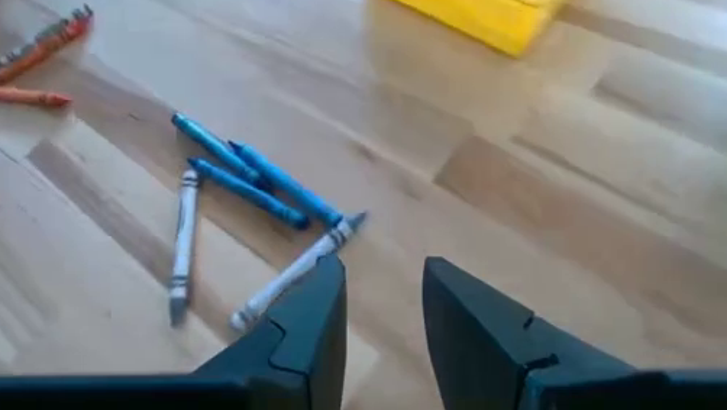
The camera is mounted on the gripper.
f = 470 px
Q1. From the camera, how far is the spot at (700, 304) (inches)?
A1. 8.4 in

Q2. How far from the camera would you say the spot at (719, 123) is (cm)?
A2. 24.4 cm

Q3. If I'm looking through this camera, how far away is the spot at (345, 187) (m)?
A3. 0.266 m

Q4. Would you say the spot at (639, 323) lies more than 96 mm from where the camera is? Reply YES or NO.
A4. YES

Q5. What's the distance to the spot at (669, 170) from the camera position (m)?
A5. 0.239 m

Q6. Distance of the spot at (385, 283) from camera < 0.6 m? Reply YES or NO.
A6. YES

